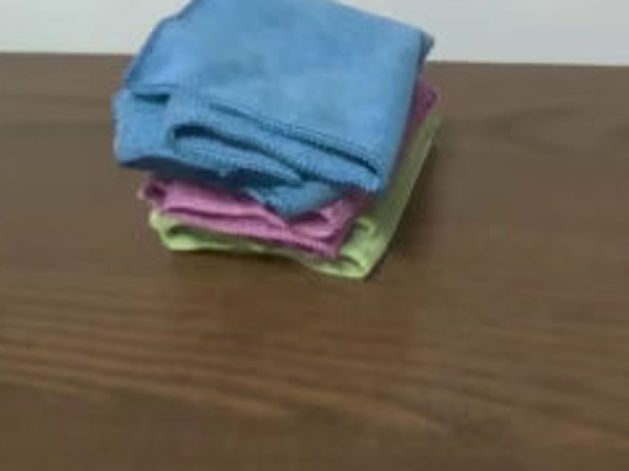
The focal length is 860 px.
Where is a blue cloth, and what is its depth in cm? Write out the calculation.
Position in the image: (264, 101)
Endpoints: (139, 54), (400, 138)
Size in pixels = sqrt((400 - 139)**2 + (138 - 54)**2) = 274 px
True size ~ 12.6 cm
Depth = focal length * true size / size in pixels = 860 * 12.6 / 274 = 39.5 cm
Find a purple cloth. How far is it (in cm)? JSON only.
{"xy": [211, 209], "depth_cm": 38.9}
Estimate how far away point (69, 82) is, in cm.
62.7
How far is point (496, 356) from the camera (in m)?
0.356
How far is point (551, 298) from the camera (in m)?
0.386
